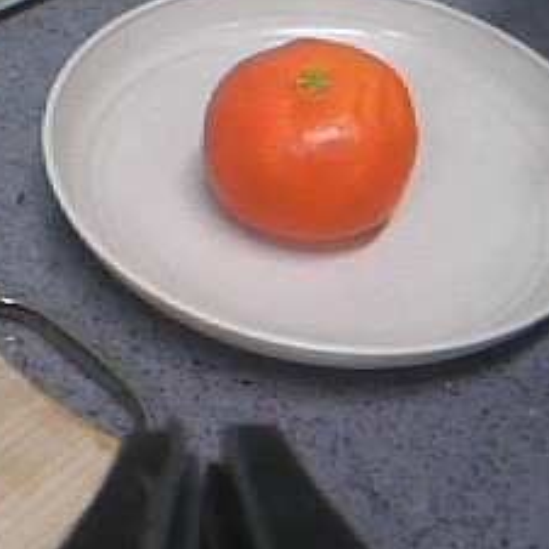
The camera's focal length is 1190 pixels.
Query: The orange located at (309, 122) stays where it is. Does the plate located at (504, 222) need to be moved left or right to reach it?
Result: left
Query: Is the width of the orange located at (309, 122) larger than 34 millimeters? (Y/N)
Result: Y
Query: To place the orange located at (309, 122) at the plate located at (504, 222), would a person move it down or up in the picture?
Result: down
